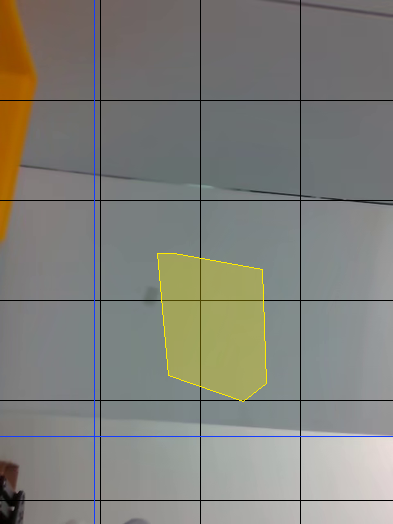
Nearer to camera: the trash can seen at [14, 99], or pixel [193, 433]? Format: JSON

{"value": "trash can seen at [14, 99]"}

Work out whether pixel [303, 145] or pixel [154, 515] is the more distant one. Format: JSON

{"value": "pixel [154, 515]"}

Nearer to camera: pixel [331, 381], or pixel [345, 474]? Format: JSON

{"value": "pixel [331, 381]"}

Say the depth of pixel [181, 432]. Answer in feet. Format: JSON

{"value_ft": 7.0}

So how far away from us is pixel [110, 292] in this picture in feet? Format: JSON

{"value_ft": 2.8}

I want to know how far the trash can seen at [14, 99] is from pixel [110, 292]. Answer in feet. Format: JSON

{"value_ft": 1.3}

